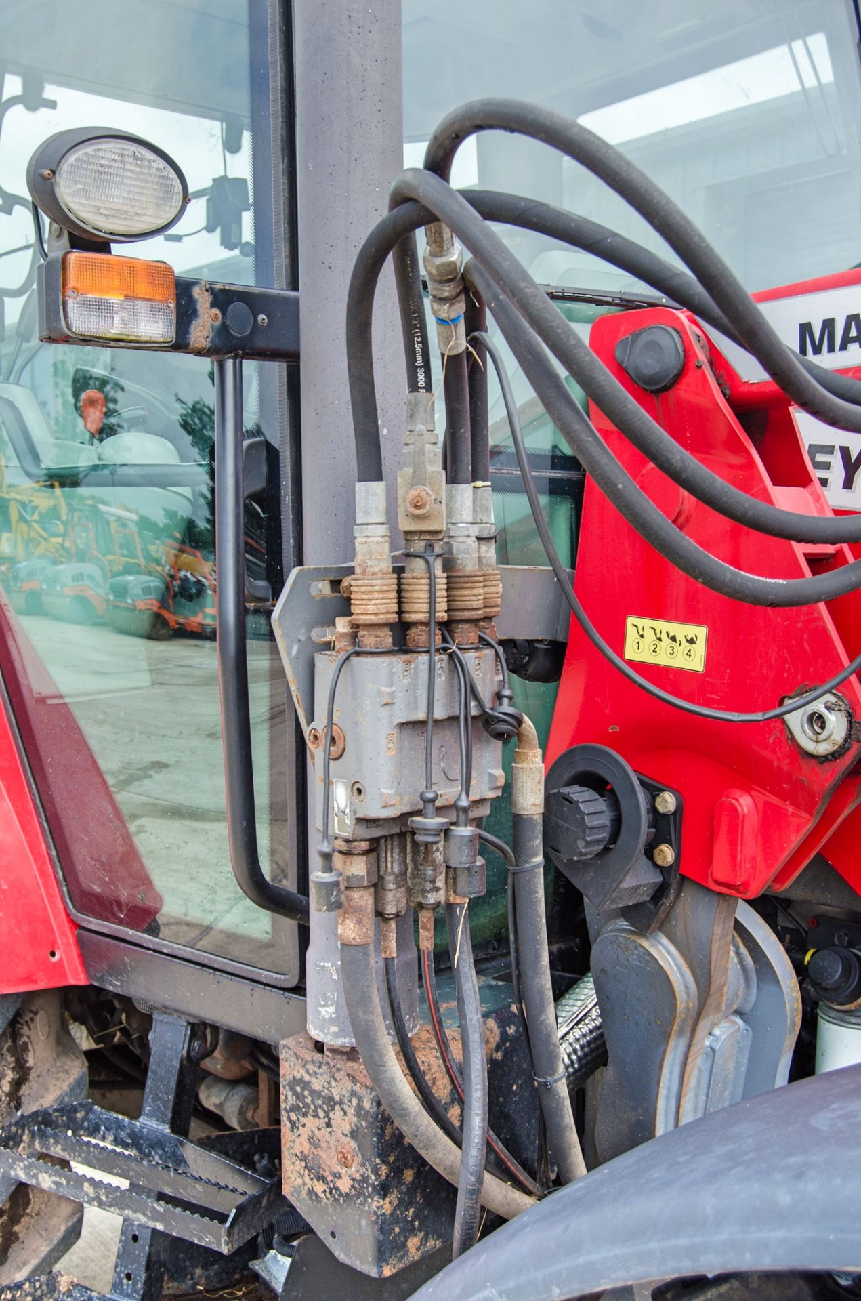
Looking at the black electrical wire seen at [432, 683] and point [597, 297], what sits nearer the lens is the black electrical wire seen at [432, 683].
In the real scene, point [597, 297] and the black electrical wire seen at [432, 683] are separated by 0.64 meters, point to point.
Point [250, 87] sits 1.77 meters from the camera.
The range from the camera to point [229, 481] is 1.68 meters.
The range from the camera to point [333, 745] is 1.57 meters.
